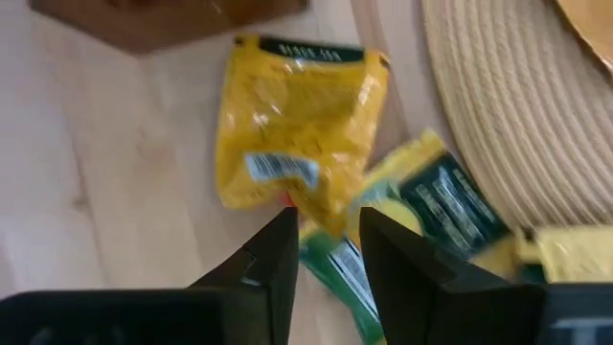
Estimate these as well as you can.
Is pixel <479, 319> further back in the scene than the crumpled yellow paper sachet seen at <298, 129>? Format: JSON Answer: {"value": false}
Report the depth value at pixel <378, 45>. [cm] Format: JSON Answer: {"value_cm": 12.6}
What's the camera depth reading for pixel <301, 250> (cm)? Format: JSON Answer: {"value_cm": 12.4}
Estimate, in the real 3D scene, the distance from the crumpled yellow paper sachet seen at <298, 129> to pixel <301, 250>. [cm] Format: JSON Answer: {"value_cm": 4.7}
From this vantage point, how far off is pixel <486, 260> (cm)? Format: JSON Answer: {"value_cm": 12.2}
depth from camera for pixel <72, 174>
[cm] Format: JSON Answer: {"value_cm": 13.8}
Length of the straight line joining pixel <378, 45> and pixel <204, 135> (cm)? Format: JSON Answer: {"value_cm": 8.1}
